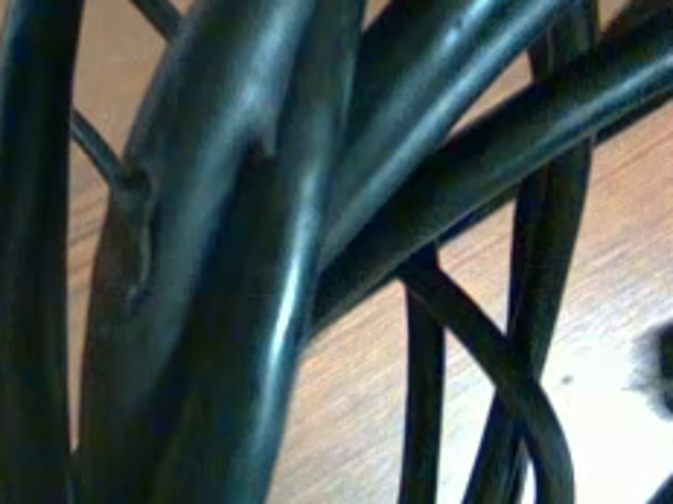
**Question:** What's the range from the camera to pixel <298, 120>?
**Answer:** Approx. 71mm

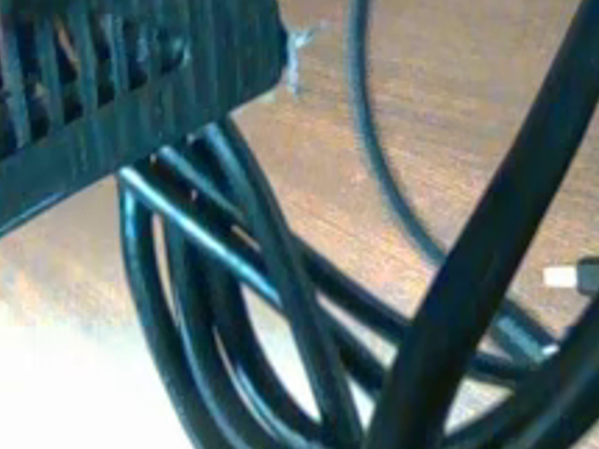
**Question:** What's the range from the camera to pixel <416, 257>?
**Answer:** Approx. 473mm

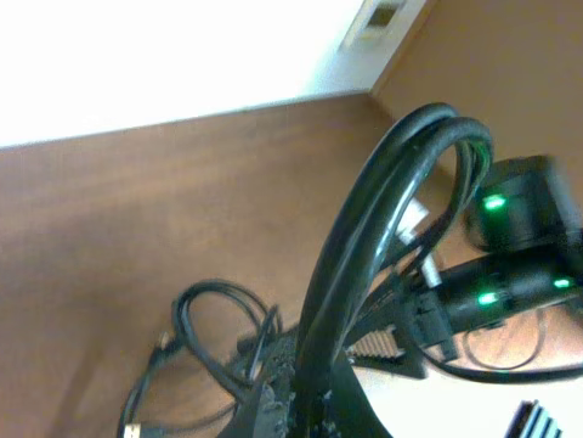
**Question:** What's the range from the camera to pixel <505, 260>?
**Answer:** Approx. 310mm

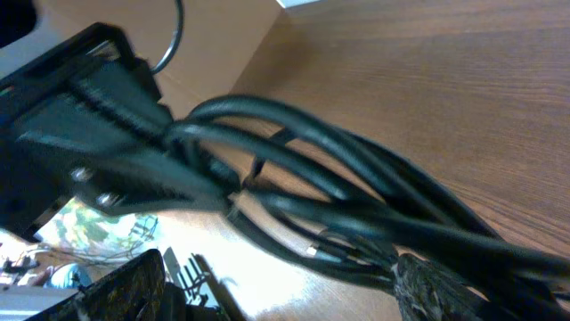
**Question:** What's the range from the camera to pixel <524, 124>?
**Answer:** Approx. 338mm

